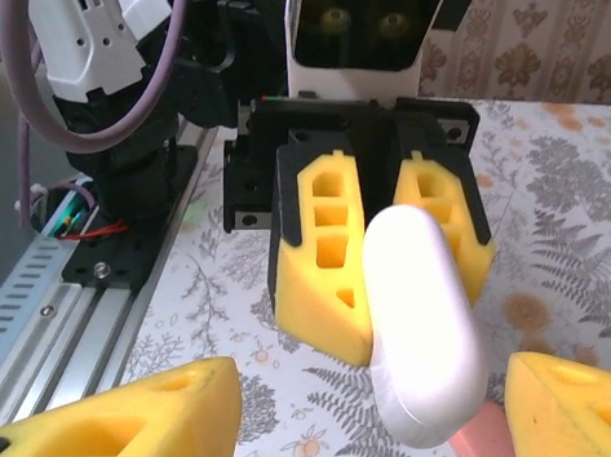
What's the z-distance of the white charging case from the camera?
Approx. 110 mm.
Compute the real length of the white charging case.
Approx. 60 mm.
